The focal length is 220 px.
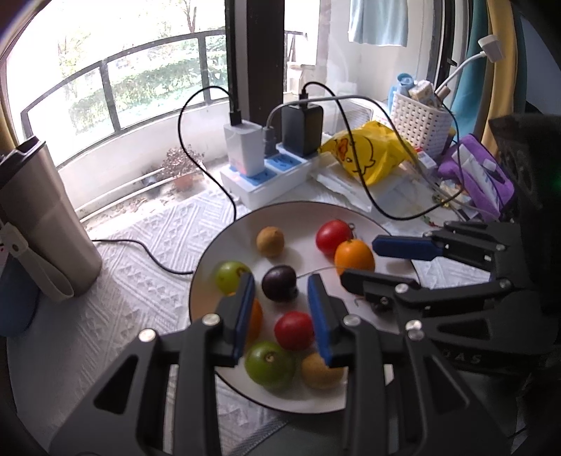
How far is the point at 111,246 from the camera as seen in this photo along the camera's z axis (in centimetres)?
19.9

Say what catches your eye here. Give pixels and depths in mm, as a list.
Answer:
- dark cherry (279,282): 146 mm
- white plate (224,246): 174 mm
- green fruit (269,366): 104 mm
- brown fruit (321,372): 105 mm
- red tomato (293,330): 121 mm

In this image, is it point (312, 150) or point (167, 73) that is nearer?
point (312, 150)

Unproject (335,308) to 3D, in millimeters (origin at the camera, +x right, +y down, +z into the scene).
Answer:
(25, 37, 89)

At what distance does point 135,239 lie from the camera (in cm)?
20.8

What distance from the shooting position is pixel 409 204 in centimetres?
24.6

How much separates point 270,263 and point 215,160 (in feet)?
5.179

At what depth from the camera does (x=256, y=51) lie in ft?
0.744

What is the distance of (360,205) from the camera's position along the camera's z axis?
227 millimetres

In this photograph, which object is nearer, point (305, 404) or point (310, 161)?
point (305, 404)

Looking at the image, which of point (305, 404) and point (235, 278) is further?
point (235, 278)

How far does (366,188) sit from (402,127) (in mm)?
208

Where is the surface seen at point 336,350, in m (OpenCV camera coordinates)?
(0.021, 0.046, 0.067)

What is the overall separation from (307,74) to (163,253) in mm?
2001

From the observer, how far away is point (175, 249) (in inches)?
7.93

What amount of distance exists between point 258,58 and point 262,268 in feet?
0.923

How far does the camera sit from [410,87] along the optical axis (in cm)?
24.6

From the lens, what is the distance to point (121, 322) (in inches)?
5.55
